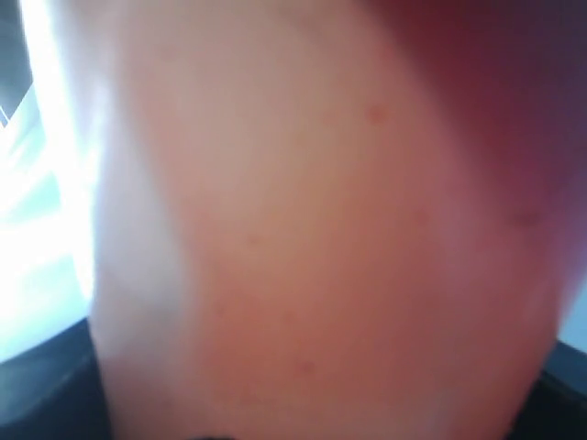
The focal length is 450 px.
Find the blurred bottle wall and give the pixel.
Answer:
(321, 229)

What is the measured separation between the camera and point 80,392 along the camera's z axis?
7.1 centimetres
